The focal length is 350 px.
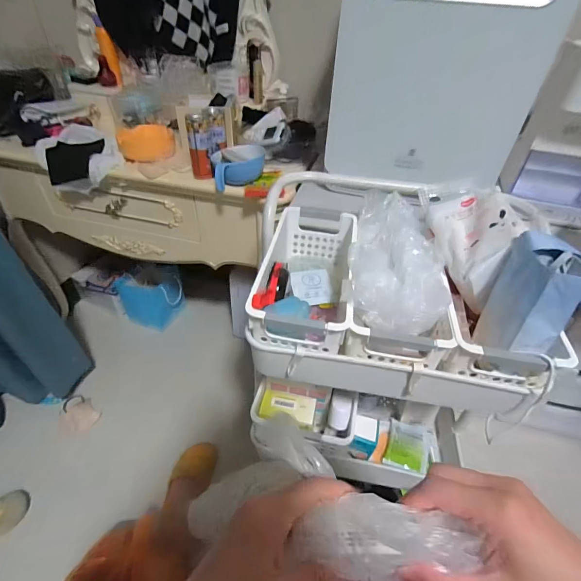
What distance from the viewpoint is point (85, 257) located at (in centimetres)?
138.5

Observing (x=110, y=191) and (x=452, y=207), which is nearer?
(x=452, y=207)

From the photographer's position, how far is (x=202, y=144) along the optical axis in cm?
75.7

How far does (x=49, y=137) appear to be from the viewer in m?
0.930

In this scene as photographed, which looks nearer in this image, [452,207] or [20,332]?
[452,207]

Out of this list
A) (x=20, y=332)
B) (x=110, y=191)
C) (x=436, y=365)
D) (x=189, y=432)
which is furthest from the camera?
(x=189, y=432)

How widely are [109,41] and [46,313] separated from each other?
0.834 metres

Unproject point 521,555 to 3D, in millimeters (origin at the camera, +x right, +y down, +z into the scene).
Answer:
(130, 148, 193)

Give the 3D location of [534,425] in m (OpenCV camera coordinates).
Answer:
(0.770, 0.427, 1.091)

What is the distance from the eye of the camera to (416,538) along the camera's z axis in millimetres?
208

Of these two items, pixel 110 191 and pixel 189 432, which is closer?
pixel 110 191

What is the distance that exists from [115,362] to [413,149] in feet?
3.721

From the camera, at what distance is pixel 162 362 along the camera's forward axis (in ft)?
4.377

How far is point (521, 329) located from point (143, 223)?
904 millimetres

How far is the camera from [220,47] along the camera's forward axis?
95.8cm

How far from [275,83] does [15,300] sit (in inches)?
37.94

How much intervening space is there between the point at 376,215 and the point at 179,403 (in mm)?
1115

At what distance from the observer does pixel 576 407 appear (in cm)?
102.8

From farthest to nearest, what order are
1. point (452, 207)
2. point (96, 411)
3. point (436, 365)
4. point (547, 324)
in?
point (96, 411), point (452, 207), point (436, 365), point (547, 324)

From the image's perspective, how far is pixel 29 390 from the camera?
109.2cm

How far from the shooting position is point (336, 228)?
616 mm

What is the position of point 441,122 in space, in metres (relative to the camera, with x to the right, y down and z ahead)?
(0.267, -0.298, 0.611)

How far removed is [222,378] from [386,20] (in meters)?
1.299
